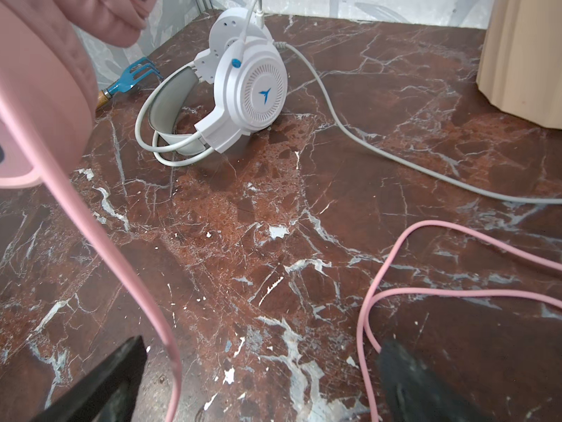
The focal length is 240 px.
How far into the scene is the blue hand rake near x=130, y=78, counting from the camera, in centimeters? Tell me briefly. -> The blue hand rake near x=130, y=78 has a depth from the camera of 45.5 cm.
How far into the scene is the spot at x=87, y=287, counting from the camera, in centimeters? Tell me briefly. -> The spot at x=87, y=287 has a depth from the camera of 25.2 cm.
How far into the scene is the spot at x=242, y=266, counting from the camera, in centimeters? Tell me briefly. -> The spot at x=242, y=266 has a depth from the camera of 23.2 cm.
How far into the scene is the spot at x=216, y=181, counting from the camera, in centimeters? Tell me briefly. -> The spot at x=216, y=181 has a depth from the camera of 29.5 cm.
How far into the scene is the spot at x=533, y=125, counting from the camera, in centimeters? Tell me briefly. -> The spot at x=533, y=125 has a depth from the camera of 25.2 cm.
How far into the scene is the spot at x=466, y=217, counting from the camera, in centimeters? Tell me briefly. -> The spot at x=466, y=217 has a depth from the camera of 21.9 cm.
